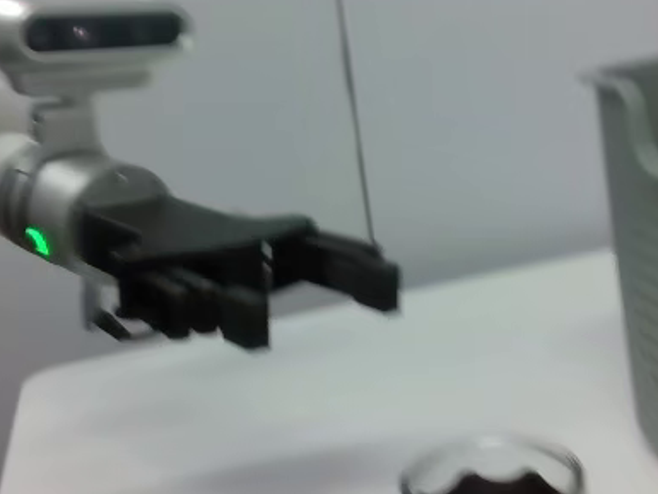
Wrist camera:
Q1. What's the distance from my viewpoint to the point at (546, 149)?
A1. Roughly 0.886 metres.

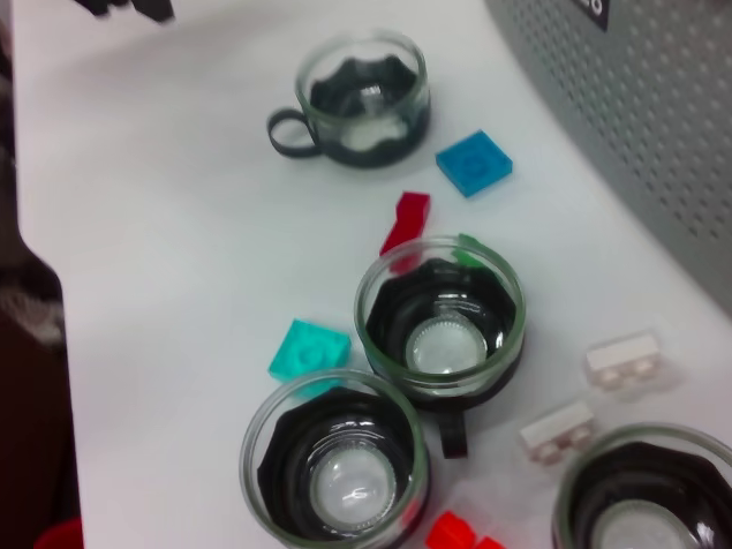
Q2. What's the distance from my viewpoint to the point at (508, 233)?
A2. Roughly 0.381 metres.

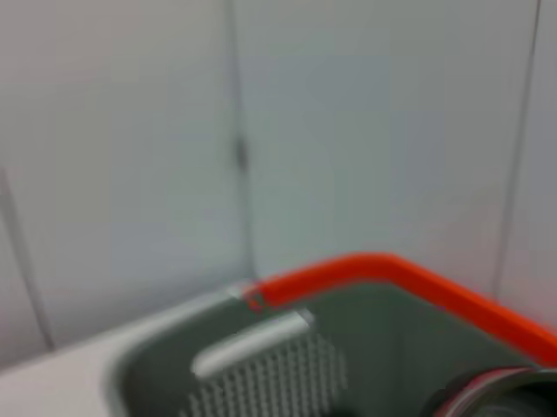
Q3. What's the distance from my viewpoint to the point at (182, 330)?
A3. Roughly 0.390 metres.

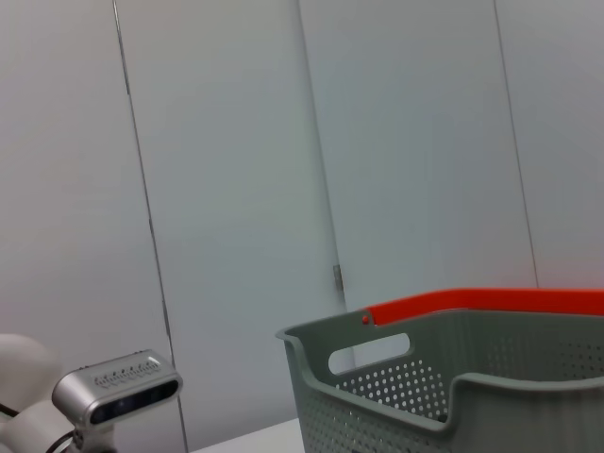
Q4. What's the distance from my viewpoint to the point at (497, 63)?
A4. Roughly 0.643 metres.

